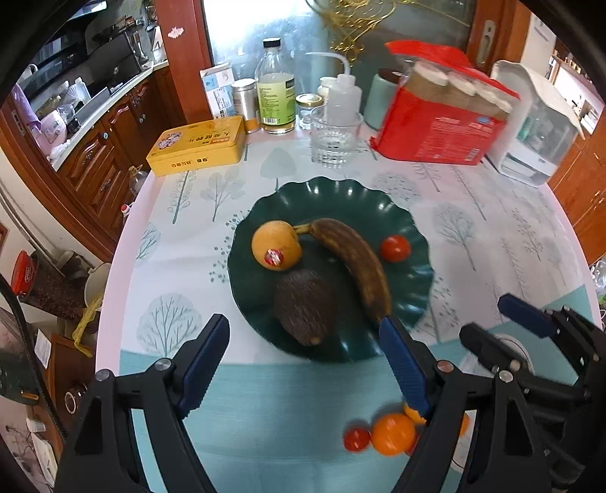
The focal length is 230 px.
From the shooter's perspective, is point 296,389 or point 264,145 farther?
point 264,145

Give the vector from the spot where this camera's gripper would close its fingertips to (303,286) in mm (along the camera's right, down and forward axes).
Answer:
(2, -9, 73)

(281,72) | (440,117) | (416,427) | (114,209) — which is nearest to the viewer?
(416,427)

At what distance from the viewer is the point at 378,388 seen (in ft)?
0.696

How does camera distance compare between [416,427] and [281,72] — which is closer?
[416,427]

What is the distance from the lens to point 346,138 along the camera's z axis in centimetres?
32.6

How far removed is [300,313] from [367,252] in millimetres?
100

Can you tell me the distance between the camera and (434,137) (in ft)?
1.055

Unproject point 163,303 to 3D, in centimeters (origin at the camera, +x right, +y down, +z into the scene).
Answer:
(-17.8, 5.9, 25.8)

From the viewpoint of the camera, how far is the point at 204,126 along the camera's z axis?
14.64 inches

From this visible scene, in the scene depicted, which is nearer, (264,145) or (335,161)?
(335,161)

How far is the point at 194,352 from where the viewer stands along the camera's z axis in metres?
0.081

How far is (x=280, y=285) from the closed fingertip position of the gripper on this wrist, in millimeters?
85

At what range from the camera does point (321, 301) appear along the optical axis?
20.2cm

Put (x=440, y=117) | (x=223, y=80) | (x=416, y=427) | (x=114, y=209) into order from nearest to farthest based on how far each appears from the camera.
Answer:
(x=416, y=427), (x=440, y=117), (x=223, y=80), (x=114, y=209)

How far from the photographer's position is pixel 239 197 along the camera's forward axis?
0.339 metres

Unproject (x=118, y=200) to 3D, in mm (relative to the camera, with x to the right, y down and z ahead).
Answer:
(-1055, -326, 1007)

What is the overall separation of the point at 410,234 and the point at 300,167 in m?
0.207

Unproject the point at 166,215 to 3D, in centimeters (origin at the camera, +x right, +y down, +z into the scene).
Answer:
(-21.6, -6.6, 32.6)

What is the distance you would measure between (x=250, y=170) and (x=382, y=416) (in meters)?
0.400

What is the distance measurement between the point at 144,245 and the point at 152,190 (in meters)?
0.128

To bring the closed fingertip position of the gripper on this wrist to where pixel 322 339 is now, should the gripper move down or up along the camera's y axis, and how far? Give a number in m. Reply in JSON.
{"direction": "down", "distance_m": 0.042}

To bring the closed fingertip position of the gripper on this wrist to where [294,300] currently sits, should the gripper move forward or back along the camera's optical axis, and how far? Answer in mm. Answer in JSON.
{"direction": "forward", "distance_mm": 68}

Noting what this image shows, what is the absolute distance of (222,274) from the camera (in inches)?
10.90

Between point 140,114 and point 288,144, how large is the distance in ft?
4.960

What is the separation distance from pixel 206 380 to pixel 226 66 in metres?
0.534

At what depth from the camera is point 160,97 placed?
1.287 meters
